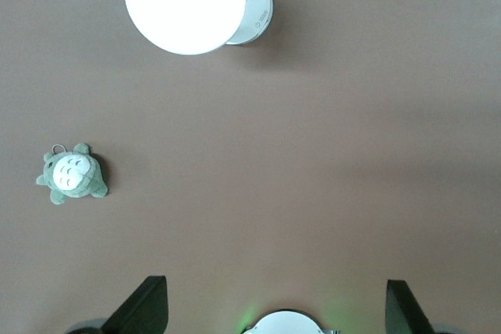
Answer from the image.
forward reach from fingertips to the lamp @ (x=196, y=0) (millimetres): 221
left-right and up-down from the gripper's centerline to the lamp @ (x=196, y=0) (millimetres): left 94; up 203
